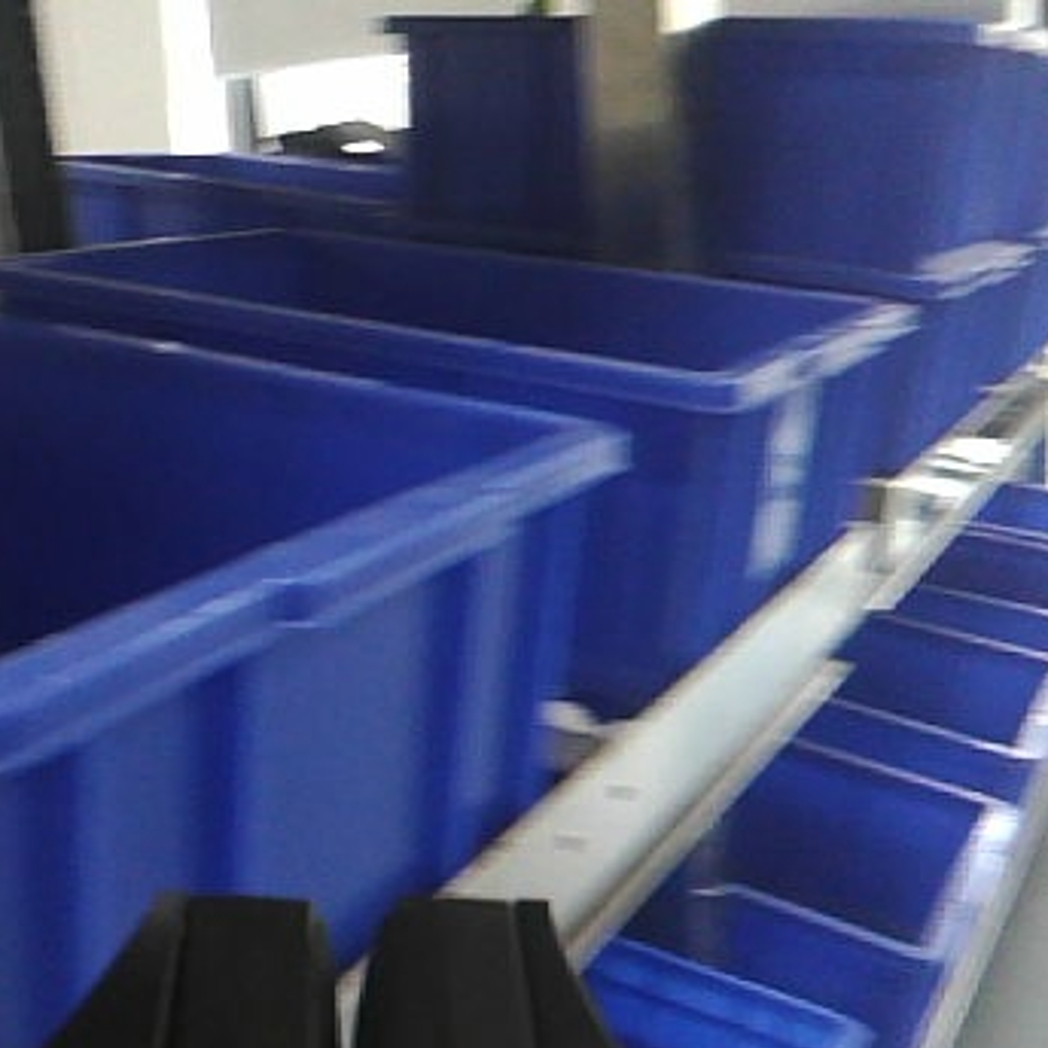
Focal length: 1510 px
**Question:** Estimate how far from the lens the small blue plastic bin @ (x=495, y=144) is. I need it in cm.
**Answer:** 120.3 cm.

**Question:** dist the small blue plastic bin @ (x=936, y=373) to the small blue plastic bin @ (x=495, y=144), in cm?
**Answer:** 38.5 cm.

